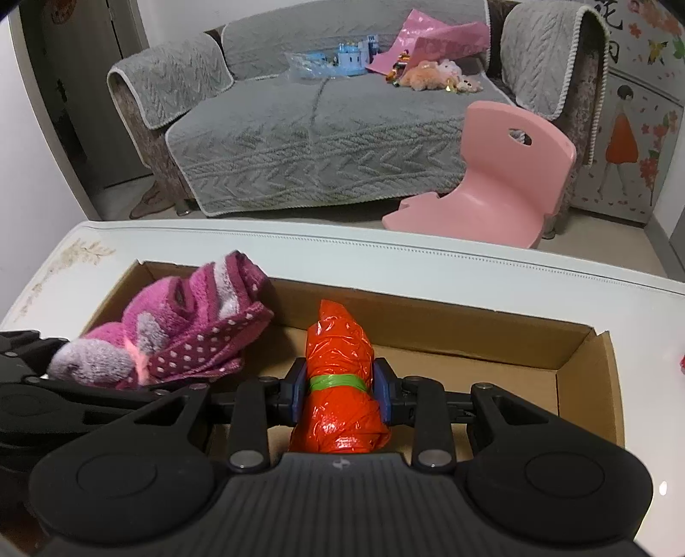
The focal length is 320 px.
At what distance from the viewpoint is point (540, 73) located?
0.52m

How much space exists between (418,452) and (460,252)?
211 mm

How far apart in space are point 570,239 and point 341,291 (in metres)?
1.06

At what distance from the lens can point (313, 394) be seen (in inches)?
4.59

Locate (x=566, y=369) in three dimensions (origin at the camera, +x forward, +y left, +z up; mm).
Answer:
(147, -131, -45)

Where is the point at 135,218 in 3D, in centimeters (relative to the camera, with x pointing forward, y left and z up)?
(138.2, 106.5, 37.9)

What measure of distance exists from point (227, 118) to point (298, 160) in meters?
0.30

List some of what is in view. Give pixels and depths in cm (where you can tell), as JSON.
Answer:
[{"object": "green band", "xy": [338, 382]}, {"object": "grey sofa", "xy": [321, 128], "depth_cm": 79.5}]

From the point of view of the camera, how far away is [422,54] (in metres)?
0.75

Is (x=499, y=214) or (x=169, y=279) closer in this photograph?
(x=169, y=279)

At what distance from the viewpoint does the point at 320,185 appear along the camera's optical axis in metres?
0.94

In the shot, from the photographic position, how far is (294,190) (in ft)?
3.18

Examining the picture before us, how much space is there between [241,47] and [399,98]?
90.3cm

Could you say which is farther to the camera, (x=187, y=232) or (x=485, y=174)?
(x=485, y=174)

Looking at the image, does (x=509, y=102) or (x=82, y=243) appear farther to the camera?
(x=509, y=102)

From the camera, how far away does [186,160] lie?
97.8cm

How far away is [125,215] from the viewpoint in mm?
1474

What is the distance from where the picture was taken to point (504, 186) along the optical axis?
1.894 feet
